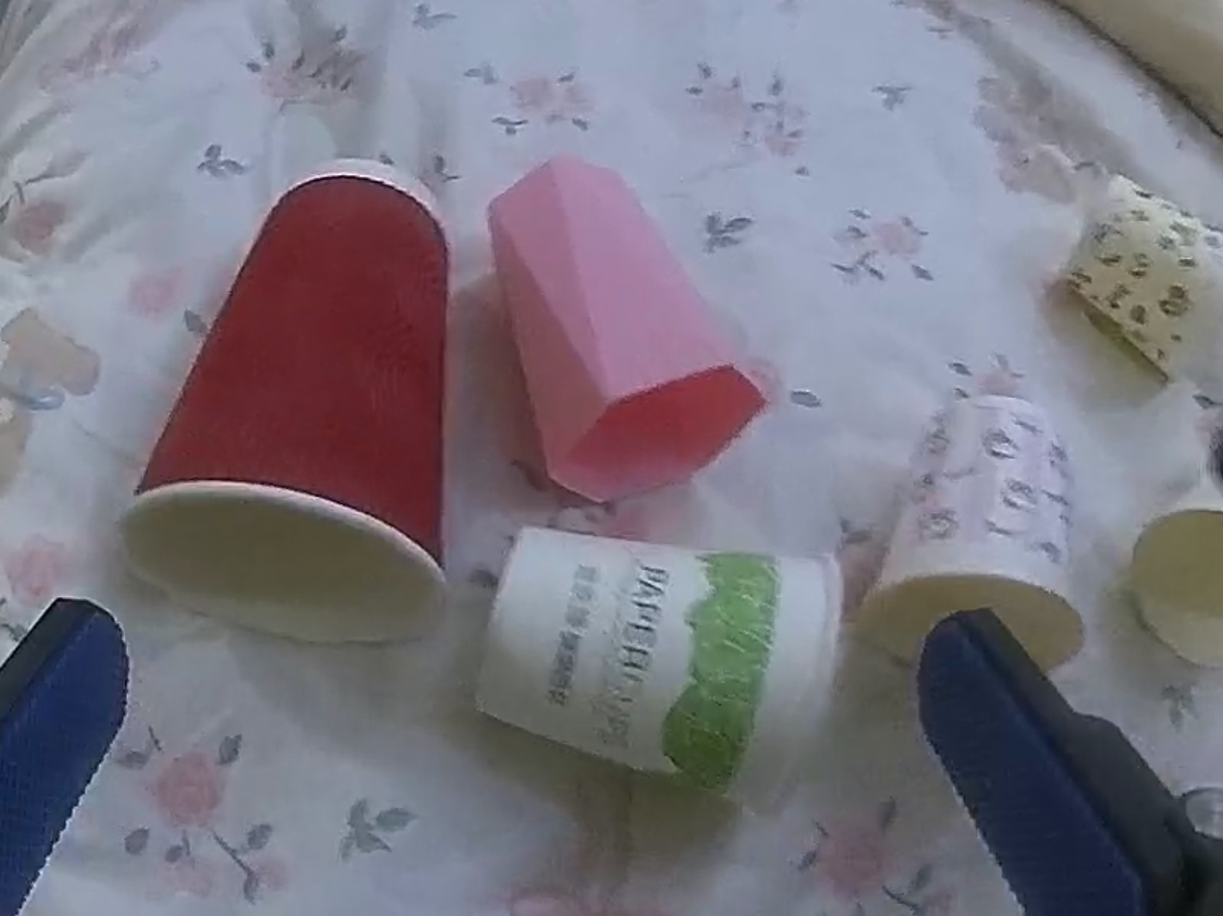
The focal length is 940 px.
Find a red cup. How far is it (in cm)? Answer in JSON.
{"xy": [307, 419], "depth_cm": 21.5}
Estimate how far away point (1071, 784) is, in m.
0.071
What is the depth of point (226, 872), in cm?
21.9
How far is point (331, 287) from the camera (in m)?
0.249
